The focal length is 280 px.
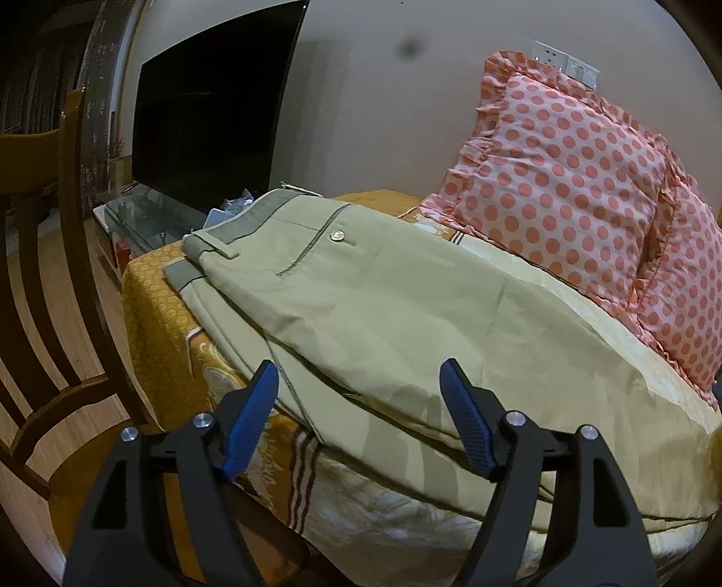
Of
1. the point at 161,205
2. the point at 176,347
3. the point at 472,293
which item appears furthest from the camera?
the point at 161,205

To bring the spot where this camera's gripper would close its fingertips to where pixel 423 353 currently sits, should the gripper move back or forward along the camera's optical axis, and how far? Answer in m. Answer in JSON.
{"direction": "forward", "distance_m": 0.039}

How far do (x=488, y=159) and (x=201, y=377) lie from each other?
1.865 ft

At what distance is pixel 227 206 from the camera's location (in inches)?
24.91

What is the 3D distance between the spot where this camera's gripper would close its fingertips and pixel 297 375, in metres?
0.04

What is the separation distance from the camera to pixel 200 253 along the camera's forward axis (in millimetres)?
194

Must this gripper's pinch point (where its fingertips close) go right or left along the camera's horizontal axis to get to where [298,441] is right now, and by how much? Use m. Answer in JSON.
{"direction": "left", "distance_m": 0.031}

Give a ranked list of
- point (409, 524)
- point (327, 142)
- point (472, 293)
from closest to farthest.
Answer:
point (409, 524) → point (472, 293) → point (327, 142)

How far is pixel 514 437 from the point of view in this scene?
62 millimetres

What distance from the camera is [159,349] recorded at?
0.694 ft

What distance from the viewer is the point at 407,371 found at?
0.15 m

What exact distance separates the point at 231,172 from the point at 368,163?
406 millimetres

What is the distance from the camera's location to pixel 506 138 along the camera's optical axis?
1.400 feet

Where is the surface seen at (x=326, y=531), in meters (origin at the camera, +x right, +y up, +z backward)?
(-0.024, -0.166, -0.142)

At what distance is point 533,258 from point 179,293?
53.3cm

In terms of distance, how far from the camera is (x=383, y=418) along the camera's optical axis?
0.13 m

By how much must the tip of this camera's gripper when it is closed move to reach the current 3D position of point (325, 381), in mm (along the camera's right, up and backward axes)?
(-18, -11, -12)

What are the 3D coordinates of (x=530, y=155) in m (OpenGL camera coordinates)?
(0.325, 0.267, -0.404)

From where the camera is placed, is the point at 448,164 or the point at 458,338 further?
the point at 448,164

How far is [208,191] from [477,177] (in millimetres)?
806

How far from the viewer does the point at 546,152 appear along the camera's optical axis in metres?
0.39

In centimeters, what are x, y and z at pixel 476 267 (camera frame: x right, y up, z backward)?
(10.3, 2.5, -23.0)

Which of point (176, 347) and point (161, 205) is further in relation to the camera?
point (161, 205)

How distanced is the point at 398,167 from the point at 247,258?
0.57 meters

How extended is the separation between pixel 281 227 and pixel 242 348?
5.36 inches

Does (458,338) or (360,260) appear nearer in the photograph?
(458,338)

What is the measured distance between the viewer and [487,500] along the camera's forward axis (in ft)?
0.33
